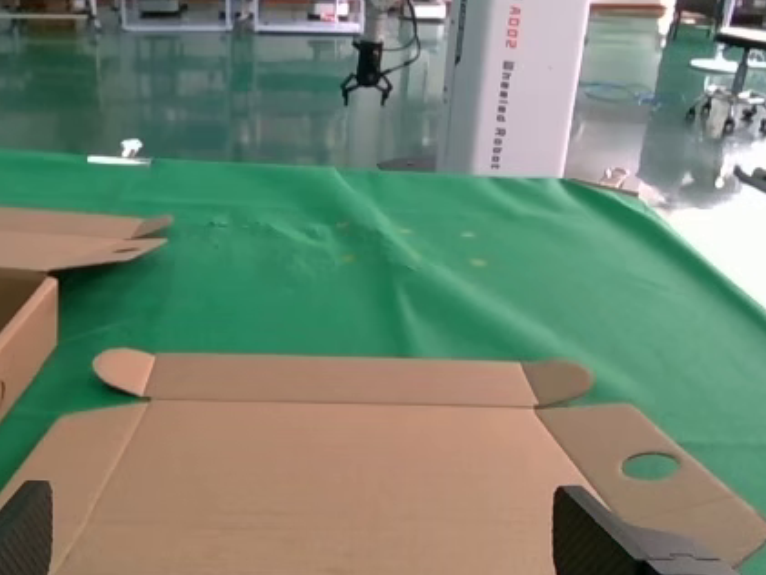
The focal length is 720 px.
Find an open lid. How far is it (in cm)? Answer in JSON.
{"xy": [330, 479], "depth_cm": 34.3}
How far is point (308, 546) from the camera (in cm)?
29.2
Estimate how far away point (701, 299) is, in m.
0.557
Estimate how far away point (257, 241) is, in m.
0.646
